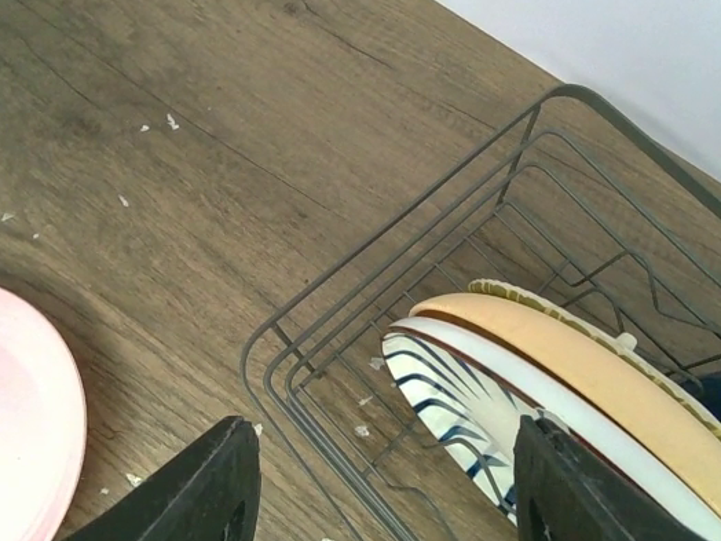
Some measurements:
Please tell me the depth of the surface at <207, 277> as seen from the camera.
=> Maybe 14.3 inches.
Looking at this photo, what's the depth of the surface at <39, 108>?
=> Looks like 15.5 inches.
Give me the depth of the surface at <420, 187>.
=> That's 15.7 inches.
Tell me the distance from the viewpoint to the surface at <124, 14>.
=> Its depth is about 16.9 inches.
What's the camera's distance to the surface at <293, 416>?
=> That's 13.2 inches.
Tell me how far into the scene the surface at <262, 92> sits, measured from the camera.
=> 16.4 inches or so.
Please tell me the depth of the surface at <7, 58> as seen from the camera.
=> Roughly 16.0 inches from the viewpoint.
Between the surface at <207, 277> and the surface at <293, 416>, how far is it?
=> About 4.3 inches.
